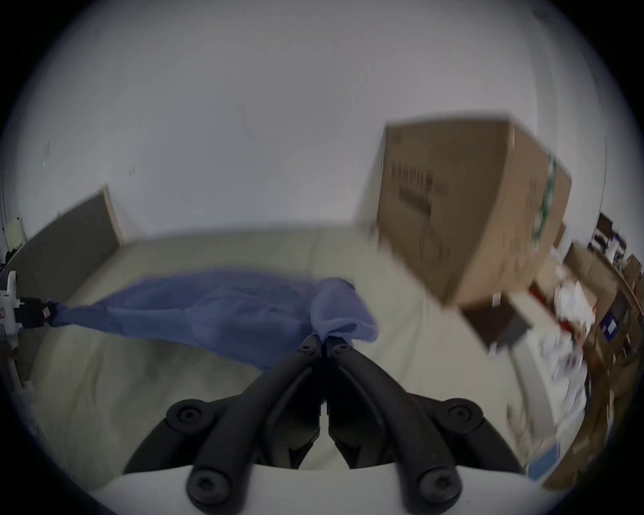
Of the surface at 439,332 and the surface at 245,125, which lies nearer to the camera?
the surface at 439,332
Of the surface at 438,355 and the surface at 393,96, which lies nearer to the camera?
the surface at 438,355
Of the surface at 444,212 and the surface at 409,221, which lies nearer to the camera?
the surface at 444,212
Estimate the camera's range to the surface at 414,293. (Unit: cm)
approx. 45.7 cm
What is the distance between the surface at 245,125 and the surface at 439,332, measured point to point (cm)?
approx. 94.3 cm
